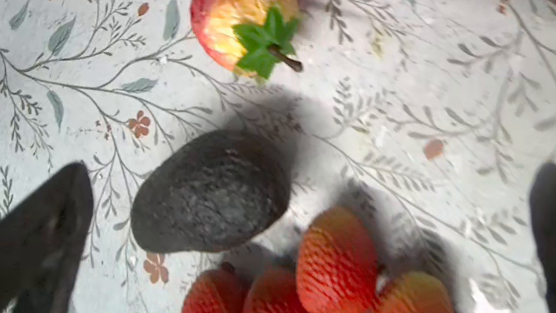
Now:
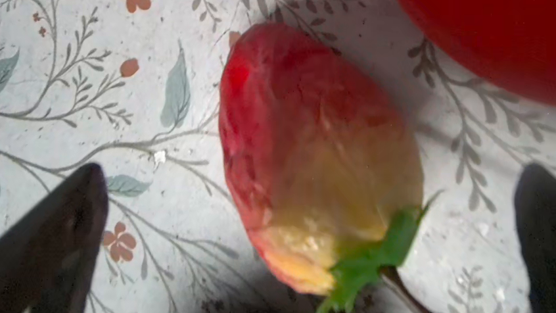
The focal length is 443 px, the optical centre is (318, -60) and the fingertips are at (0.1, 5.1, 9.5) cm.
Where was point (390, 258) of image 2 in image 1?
[272, 38]
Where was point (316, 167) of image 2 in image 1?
out of view
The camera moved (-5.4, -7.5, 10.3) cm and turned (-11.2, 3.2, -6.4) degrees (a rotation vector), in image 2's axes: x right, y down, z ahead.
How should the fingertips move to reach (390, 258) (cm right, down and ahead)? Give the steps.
Same point in image 1: (272, 38)
Lens distortion: small
With the camera's turn undone = (272, 38) rotated by (11.2, -3.2, 6.4) degrees = (242, -57)
Parallax in y = -57 - 258 = -315 px
Pixels from centre = -57 - (-60) = 3 px
Depth = (focal length * move down - pixels from centre * move ahead) / parallax = (443 * (-7.5) - 3 * 10.3) / (-315) = (-3322.5 - 30.9) / (-315) = -3353.4 / (-315) = 10.6 cm
Right of the camera ≈ 1.7 cm
Down from the camera ≈ 7.1 cm
Offset = (right, down, depth) - fingertips = (1.7, 7.1, 10.6) - (0.1, 5.1, 9.5) = (1.6, 2.0, 1.1) cm
Between the fingers? no
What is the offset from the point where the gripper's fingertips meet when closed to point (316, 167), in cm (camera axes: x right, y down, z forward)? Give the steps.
Same point in image 1: out of view, so can't triangulate
Depth by eye ≈ 10.6 cm
Right of the camera ≈ 0.0 cm
Down from the camera ≈ 5.1 cm
Offset = (right, down, depth) - fingertips = (0.0, 5.1, 10.6) - (0.1, 5.1, 9.5) = (-0.1, 0.0, 1.1) cm
Between the fingers? maybe
